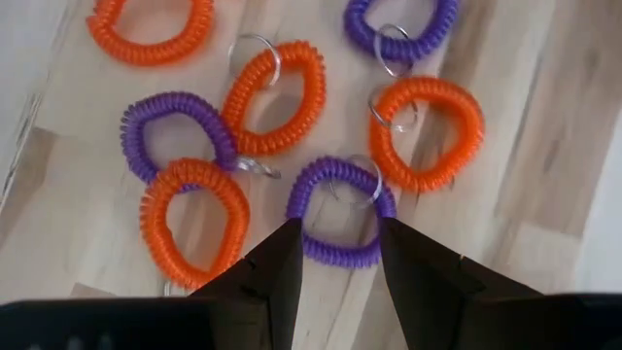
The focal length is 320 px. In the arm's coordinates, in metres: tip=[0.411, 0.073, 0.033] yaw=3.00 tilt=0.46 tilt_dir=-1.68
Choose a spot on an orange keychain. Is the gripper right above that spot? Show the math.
Orange keychain: pixel (429, 88)
Spot straight below the gripper: (340, 223)
Gap right in the image ≈ 0.040 m
Gap up in the image ≈ 0.061 m
Image right, in the arm's axes = (cos(yaw), sin(yaw)) = (cos(3.00), sin(3.00)) = (-0.990, 0.141)
Image up, in the arm's axes = (-sin(yaw), cos(yaw)) = (-0.141, -0.990)
Move = gap right * image right + gap up * image up = 0.040 * (-0.990, 0.141) + 0.061 * (-0.141, -0.990) = (-0.048, -0.055) m
Target = tip + move = (0.411, 0.073) + (-0.048, -0.055) = (0.363, 0.018) m
Length of the move = sqrt((-0.048)^2 + (-0.055)^2) = 0.073 m
Lined up (within 0.02 m)? 0.073 >= 0.02, so no
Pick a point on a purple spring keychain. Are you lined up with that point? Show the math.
Purple spring keychain: pixel (328, 168)
Spot straight below the gripper: (340, 223)
Gap right in the image ≈ -0.006 m
Gap up in the image ≈ 0.025 m
Image right, in the arm's axes = (cos(yaw), sin(yaw)) = (cos(3.00), sin(3.00)) = (-0.990, 0.141)
Image up, in the arm's axes = (-sin(yaw), cos(yaw)) = (-0.141, -0.990)
Move = gap right * image right + gap up * image up = -0.006 * (-0.990, 0.141) + 0.025 * (-0.141, -0.990) = (0.002, -0.026) m
Target = tip + move = (0.411, 0.073) + (0.002, -0.026) = (0.413, 0.047) m
Length of the move = sqrt(0.002^2 + (-0.026)^2) = 0.026 m
Lined up (within 0.02 m)? 0.026 >= 0.02, so no
